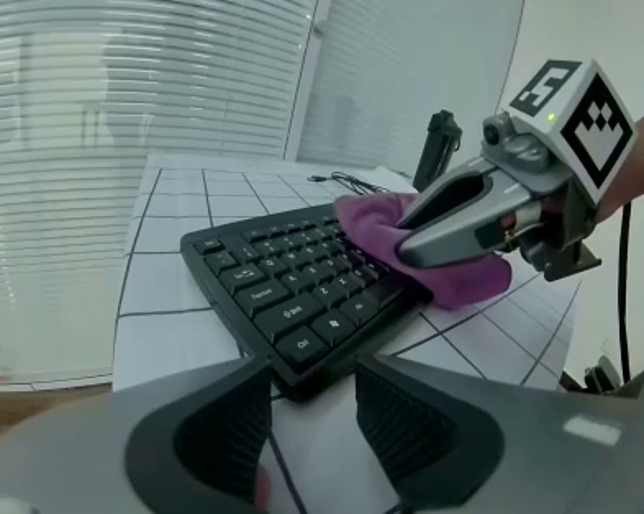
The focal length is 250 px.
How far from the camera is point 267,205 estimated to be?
31.1 centimetres

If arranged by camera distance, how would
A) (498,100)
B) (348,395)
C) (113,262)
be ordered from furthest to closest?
(498,100), (113,262), (348,395)

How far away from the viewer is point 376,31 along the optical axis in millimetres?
501

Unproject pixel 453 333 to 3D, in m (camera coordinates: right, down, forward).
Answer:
(0.103, 0.061, 0.180)

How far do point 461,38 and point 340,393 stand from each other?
106.3 centimetres

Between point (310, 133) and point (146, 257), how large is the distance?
55.4 cm

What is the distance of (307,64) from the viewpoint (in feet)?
1.55

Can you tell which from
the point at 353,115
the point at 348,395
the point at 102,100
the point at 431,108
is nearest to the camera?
the point at 348,395

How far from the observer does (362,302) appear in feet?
0.53

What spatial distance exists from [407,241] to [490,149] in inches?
4.06

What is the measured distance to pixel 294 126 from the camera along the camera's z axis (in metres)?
0.55

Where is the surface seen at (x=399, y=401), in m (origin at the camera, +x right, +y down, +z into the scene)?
(0.024, 0.046, 0.072)

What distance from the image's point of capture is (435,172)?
539mm

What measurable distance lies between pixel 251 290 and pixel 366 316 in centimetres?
7.1

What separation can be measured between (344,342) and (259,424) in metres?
0.06

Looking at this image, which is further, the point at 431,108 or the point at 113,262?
the point at 431,108

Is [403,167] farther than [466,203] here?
Yes

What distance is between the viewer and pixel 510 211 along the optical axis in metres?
0.14

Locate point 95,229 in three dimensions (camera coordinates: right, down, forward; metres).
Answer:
(-0.518, -0.052, 0.443)

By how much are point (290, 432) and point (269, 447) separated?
1.2cm

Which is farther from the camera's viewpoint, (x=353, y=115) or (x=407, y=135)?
(x=407, y=135)

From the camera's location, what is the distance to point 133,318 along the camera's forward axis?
0.407 feet

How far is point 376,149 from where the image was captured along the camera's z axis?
2.408ft
